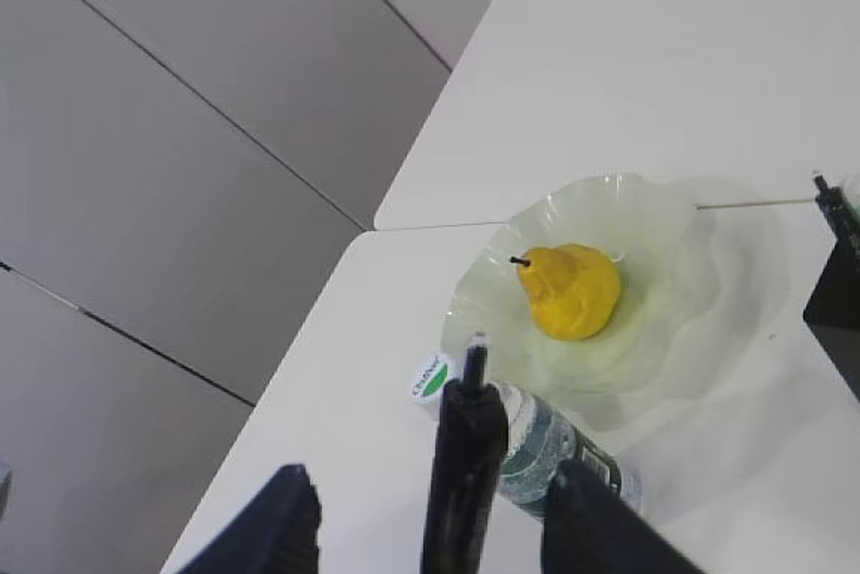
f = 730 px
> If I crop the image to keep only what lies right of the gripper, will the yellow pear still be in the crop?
Yes
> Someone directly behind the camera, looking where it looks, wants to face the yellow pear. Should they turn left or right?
Right
